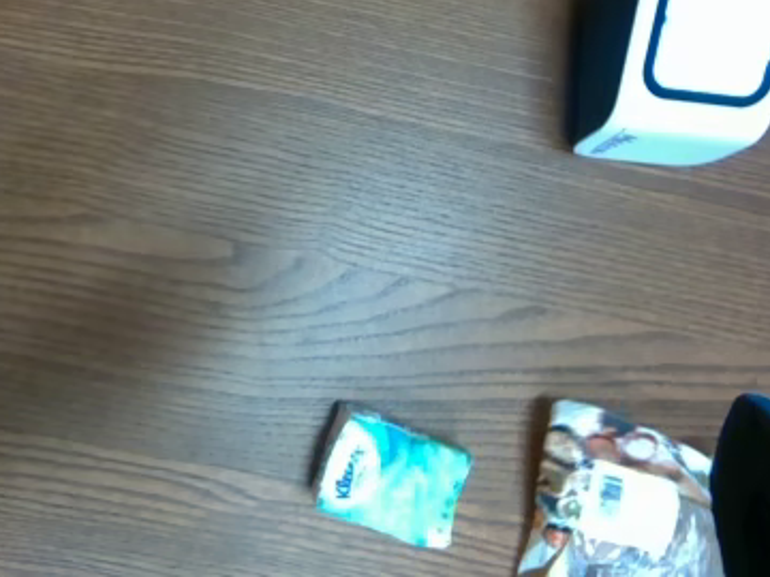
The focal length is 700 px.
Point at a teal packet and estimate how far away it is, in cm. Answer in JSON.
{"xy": [394, 473], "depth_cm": 36.5}
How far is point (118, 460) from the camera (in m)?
0.374
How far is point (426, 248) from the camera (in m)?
0.402
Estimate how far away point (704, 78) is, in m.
0.357
